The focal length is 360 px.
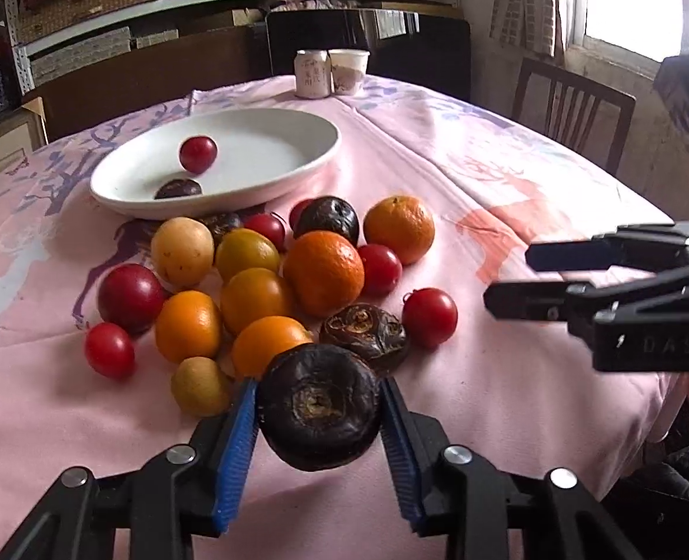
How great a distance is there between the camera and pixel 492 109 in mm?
1537

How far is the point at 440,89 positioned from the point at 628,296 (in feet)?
5.442

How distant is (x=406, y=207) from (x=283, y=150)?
21.1cm

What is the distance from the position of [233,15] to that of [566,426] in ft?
4.978

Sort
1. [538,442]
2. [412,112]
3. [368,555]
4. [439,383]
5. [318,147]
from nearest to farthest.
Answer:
1. [368,555]
2. [538,442]
3. [439,383]
4. [318,147]
5. [412,112]

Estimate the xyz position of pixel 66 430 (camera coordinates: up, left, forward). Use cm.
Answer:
(-7.6, 14.1, 13.2)

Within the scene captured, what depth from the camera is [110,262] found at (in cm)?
24.1

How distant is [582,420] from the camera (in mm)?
131

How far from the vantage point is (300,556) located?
98mm

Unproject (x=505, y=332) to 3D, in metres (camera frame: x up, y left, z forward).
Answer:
(-0.028, -0.088, 0.183)

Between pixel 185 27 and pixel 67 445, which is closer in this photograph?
pixel 67 445

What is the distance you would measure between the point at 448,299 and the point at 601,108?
0.946m

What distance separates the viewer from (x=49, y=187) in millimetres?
370

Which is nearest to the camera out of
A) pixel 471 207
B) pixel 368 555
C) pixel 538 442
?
pixel 368 555

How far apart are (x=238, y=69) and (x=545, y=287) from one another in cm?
136.2

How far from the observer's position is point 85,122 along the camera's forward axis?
957 mm

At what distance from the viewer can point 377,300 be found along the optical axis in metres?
0.208

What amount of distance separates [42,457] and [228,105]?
618 millimetres

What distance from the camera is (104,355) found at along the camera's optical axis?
15.1cm

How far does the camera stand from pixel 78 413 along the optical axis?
14.1 centimetres

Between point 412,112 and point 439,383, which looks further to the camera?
point 412,112

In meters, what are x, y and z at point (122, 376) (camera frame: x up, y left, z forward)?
(-0.050, 0.116, 0.159)

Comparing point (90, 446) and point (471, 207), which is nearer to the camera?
point (90, 446)
